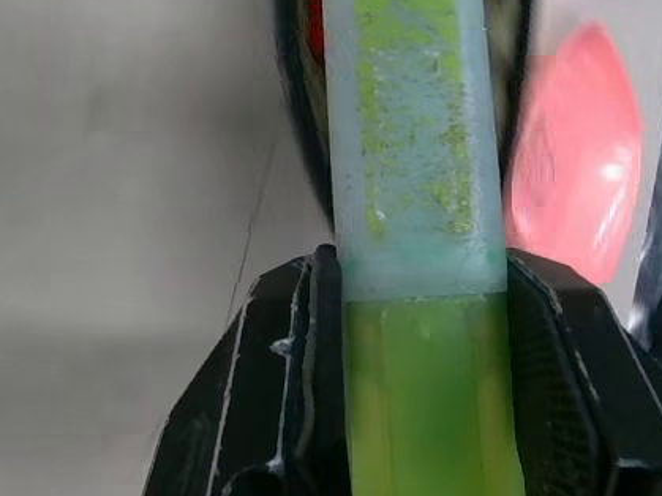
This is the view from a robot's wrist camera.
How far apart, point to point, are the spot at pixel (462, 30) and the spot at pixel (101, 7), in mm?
121mm

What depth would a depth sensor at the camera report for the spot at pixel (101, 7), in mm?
172mm

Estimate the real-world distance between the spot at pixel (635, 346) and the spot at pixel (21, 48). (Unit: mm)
158mm

